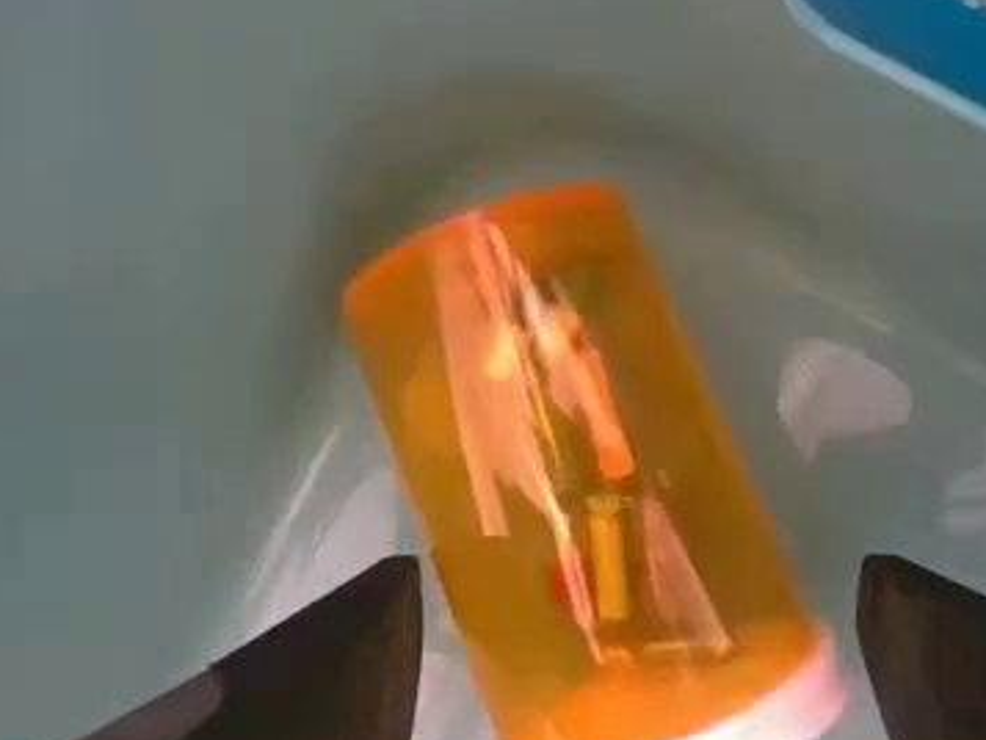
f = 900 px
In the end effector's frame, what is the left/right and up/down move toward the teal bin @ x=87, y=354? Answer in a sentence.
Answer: In the wrist camera view, aligning the jaws with the teal bin @ x=87, y=354 takes a move of 5 cm left and 3 cm up.
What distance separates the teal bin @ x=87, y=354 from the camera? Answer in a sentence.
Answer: Seen from the camera, the teal bin @ x=87, y=354 lies at a depth of 8 cm.
